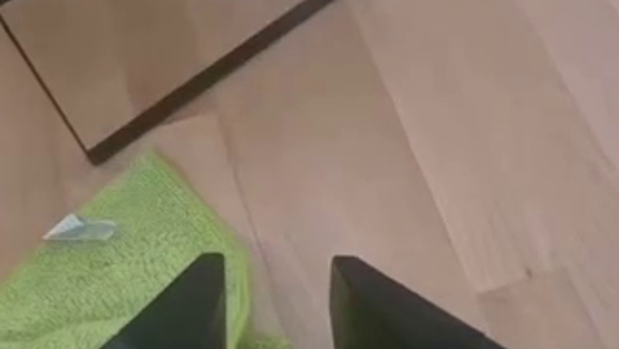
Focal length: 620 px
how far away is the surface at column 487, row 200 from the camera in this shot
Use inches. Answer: 13.3
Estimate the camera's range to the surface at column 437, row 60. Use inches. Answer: 14.6
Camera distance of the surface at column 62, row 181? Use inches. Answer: 12.9
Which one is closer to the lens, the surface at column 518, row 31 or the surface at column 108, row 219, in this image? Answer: surface at column 108, row 219
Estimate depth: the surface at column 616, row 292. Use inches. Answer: 12.7
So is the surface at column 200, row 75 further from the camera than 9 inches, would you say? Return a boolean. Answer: true
